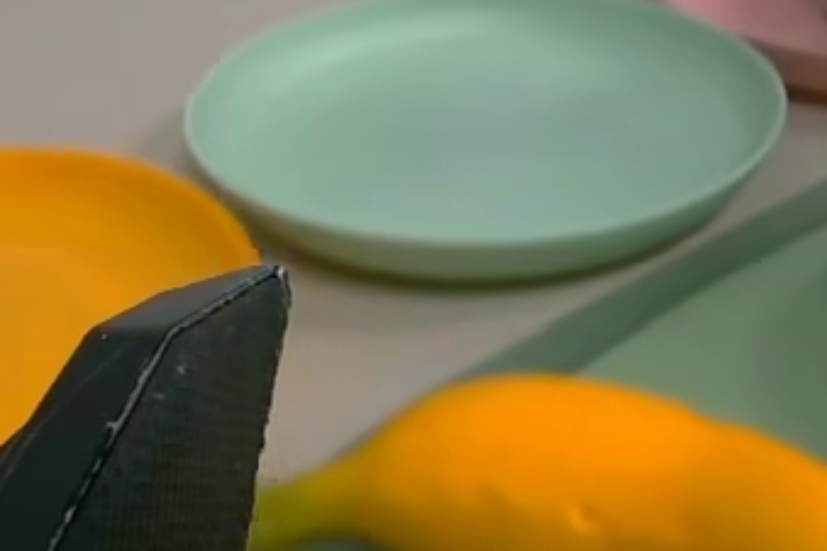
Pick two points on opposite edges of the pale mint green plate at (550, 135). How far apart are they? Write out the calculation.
Physical span ≈ 17.3 cm
Edge pixels: (186, 135), (776, 135)
Span in pixels = 776 - 186 = 590 px
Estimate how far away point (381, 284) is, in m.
0.255
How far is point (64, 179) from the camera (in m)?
0.277
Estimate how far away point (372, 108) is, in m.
0.335
